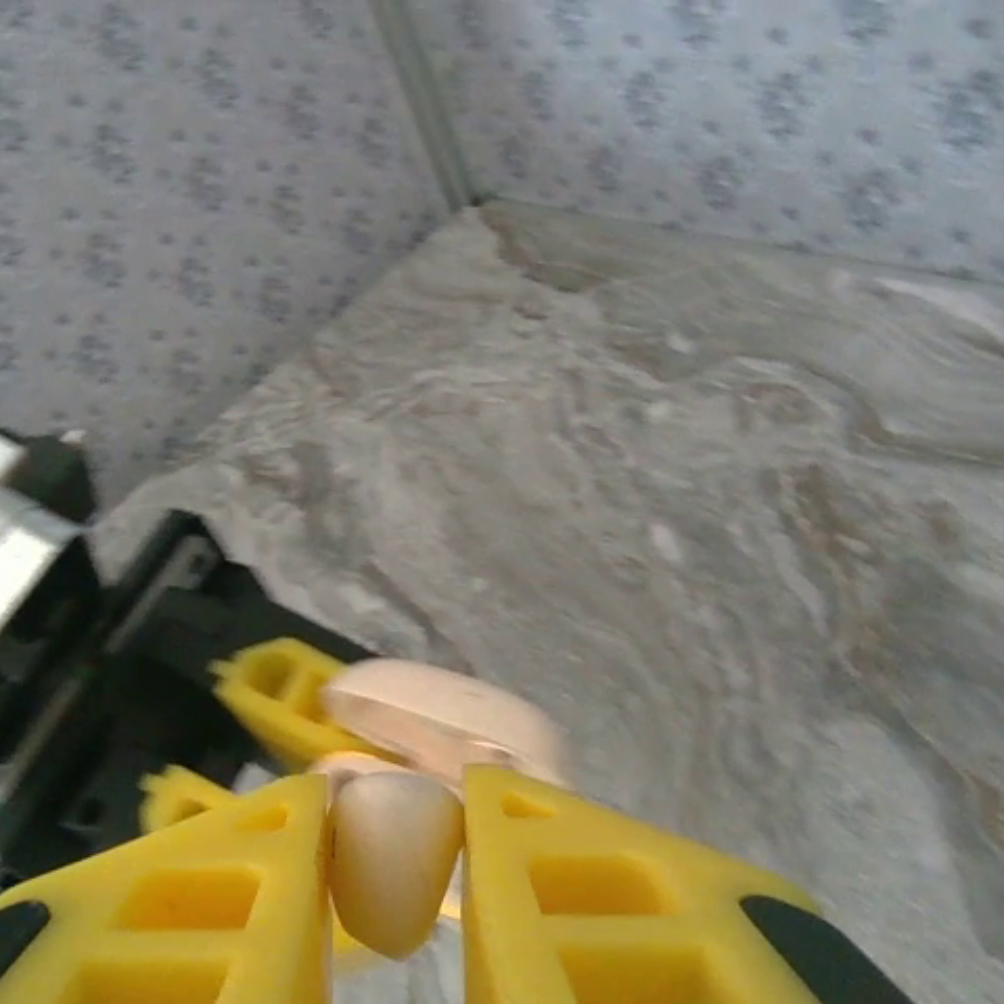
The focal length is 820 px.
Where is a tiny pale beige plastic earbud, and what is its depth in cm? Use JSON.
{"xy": [394, 820], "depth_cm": 8.3}
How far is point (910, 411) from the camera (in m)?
0.47
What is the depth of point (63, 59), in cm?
63.2
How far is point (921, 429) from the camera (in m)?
0.46
